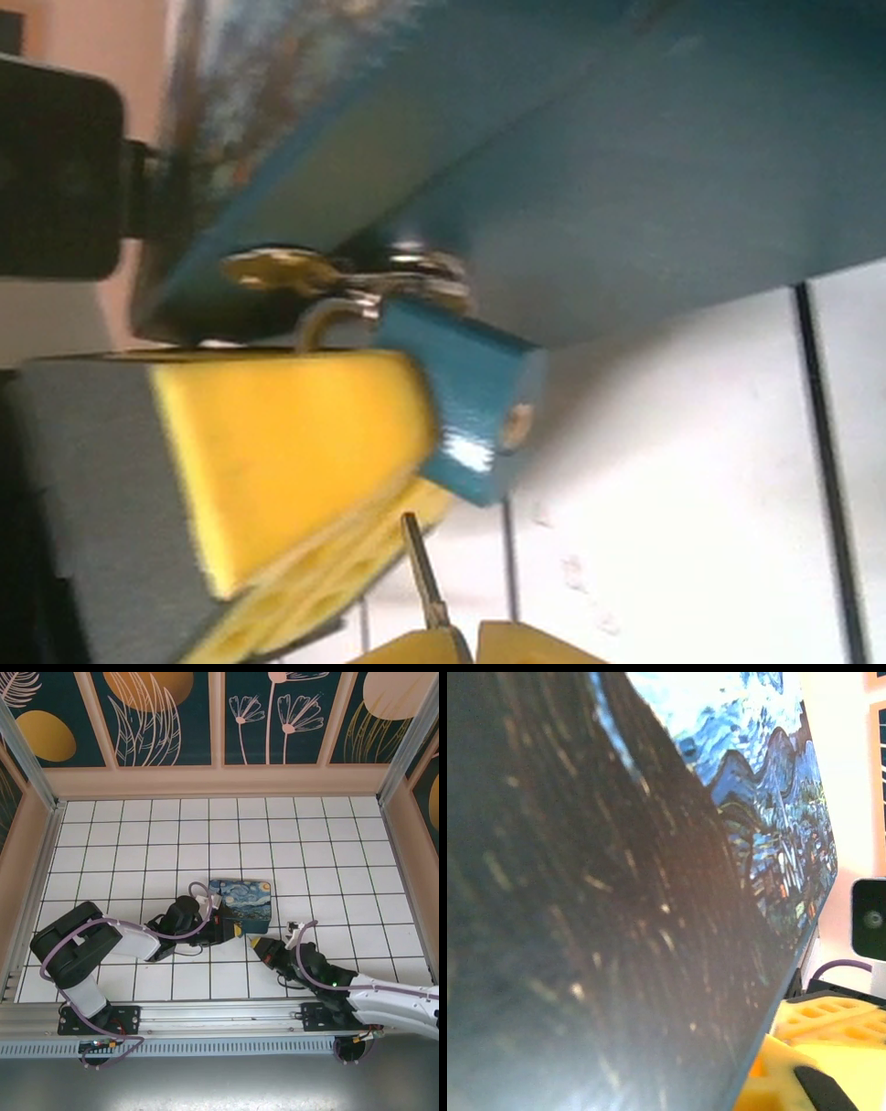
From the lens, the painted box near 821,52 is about 8 centimeters away.
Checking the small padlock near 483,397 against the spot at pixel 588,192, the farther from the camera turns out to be the small padlock near 483,397.
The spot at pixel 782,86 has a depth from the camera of 8 centimeters.
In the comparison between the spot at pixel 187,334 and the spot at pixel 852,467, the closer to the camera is the spot at pixel 852,467.
